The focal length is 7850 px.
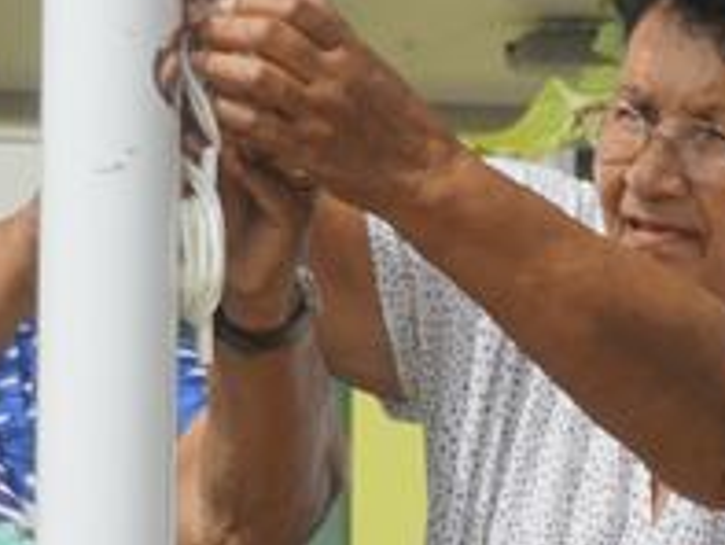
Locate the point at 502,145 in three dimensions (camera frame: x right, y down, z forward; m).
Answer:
(0.16, -0.15, 9.10)

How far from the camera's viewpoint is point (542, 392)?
5443mm

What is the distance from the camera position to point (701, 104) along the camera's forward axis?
542 cm

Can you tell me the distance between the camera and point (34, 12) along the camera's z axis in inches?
481

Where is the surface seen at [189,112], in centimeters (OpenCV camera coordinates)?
(-10, -9, 456)

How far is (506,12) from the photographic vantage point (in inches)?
494

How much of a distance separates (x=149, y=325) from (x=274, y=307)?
784mm

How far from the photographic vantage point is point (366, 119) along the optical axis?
4658 mm

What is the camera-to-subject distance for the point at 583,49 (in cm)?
1251

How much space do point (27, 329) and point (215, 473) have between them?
335 mm

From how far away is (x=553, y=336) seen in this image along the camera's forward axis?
4.85 metres

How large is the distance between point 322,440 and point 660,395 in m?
0.70

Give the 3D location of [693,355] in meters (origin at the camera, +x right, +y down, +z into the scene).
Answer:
(0.21, 0.05, 4.94)

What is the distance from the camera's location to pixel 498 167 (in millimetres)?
5383

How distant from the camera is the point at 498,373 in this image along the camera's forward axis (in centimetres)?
548
